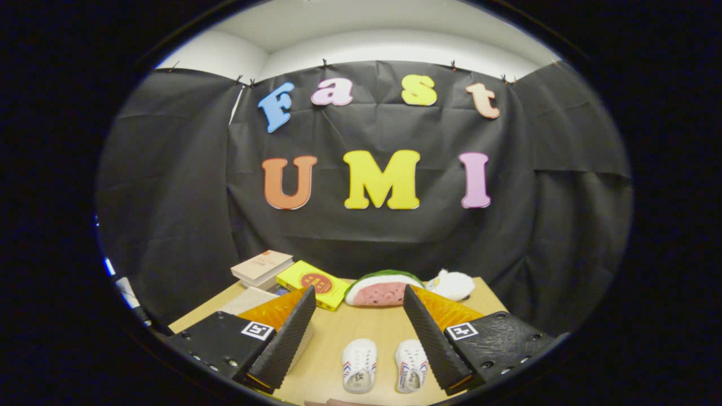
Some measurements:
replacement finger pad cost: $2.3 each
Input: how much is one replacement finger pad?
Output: One replacement finger pad costs $2.3.
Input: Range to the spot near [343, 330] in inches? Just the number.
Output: 17
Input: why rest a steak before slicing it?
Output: Resting helps the meat hold on to its juices when it's cut.
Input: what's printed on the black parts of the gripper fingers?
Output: Each one has a square black and white fiducial-style tag.
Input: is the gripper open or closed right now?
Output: It's open, with a clear gap between the two fingers.
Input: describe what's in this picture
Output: A fisheye view past two gripper fingers shows a wooden table with white shoes, a watermelon plush and some book-like items, in front of a black curtain with colourful letters spelling Fast UMI.
